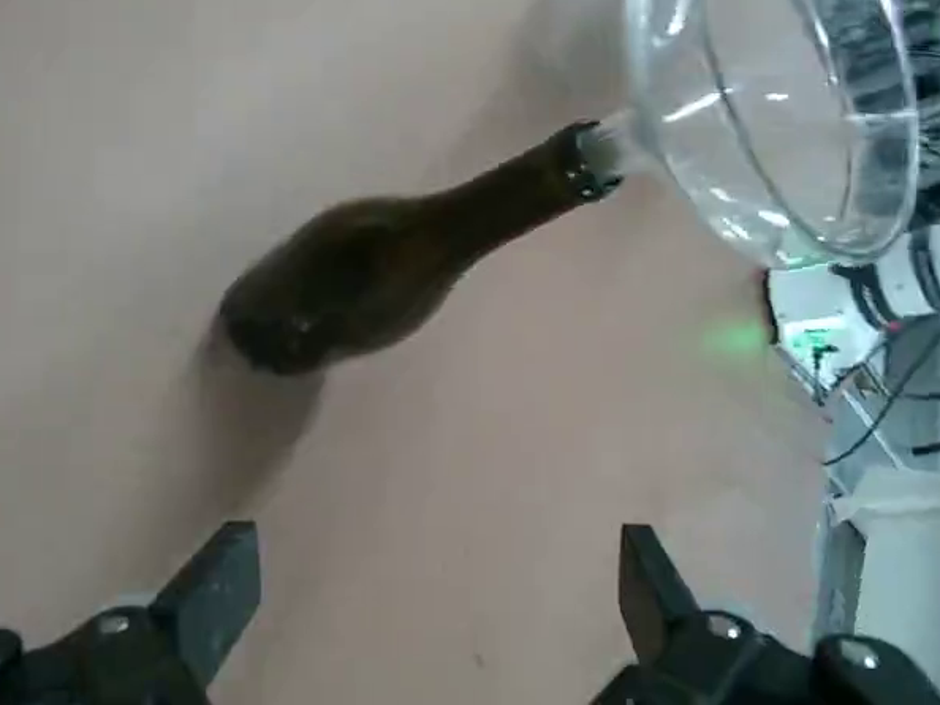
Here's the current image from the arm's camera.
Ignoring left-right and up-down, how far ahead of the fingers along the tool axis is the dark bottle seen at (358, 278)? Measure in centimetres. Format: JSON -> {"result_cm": 16.4}
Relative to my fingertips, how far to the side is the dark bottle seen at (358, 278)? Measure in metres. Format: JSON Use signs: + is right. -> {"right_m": -0.054}
